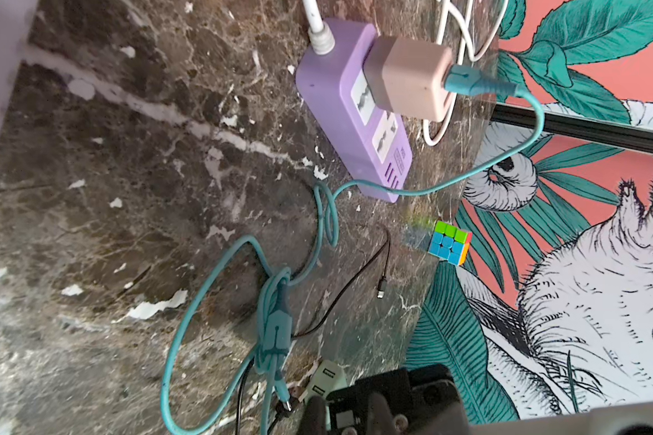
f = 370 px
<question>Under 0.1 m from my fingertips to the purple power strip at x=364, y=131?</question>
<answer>No.</answer>
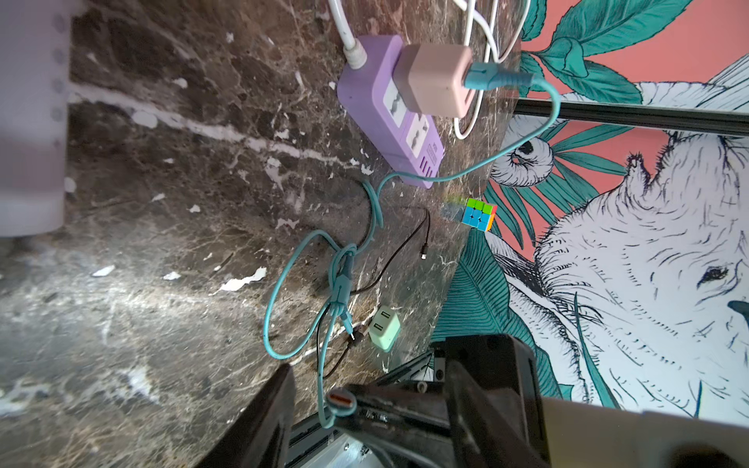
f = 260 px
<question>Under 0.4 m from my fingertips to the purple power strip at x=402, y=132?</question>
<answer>Yes.</answer>
